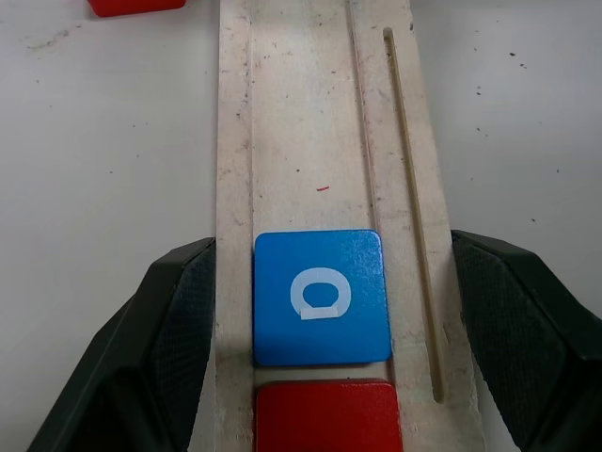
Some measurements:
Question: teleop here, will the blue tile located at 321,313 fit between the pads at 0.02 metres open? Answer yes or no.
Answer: No

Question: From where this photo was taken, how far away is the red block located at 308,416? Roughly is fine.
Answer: 0.08 metres

